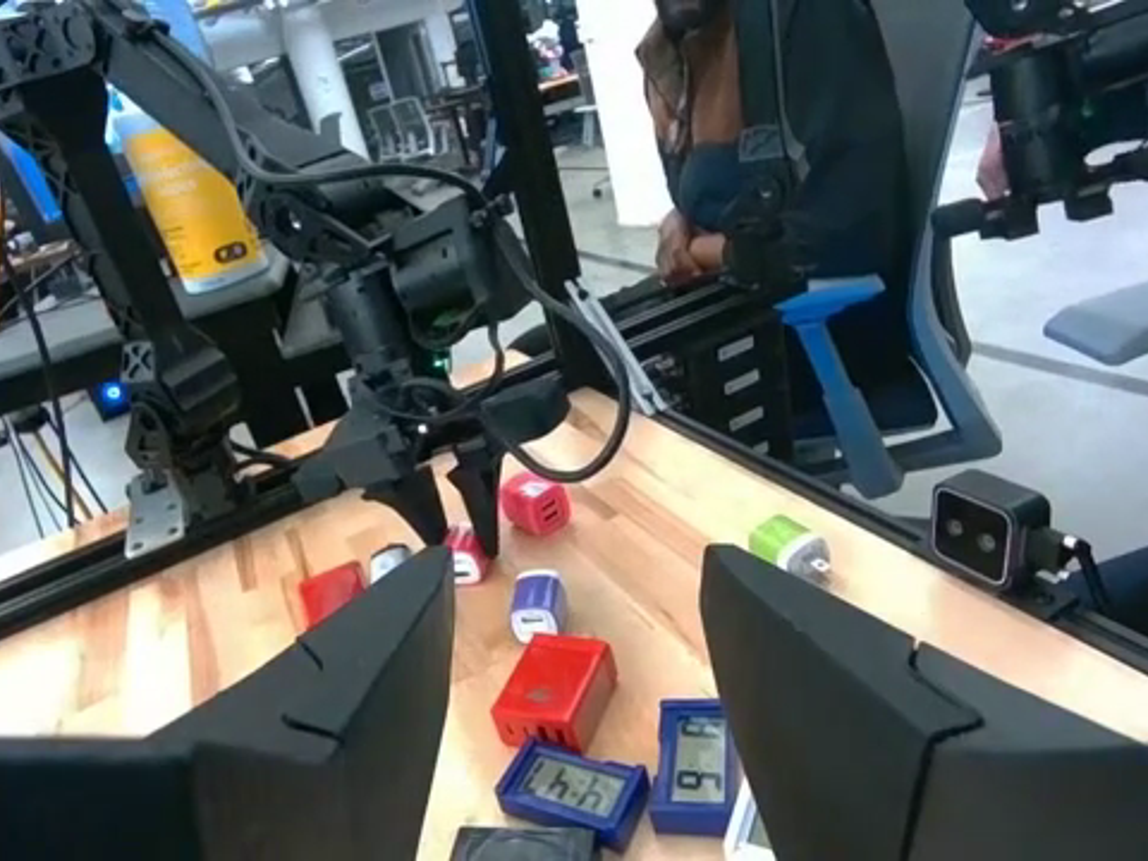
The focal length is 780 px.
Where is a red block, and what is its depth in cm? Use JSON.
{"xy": [556, 697], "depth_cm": 37.7}
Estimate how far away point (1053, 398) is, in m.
2.019
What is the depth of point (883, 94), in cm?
100.9
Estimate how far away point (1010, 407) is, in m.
2.026
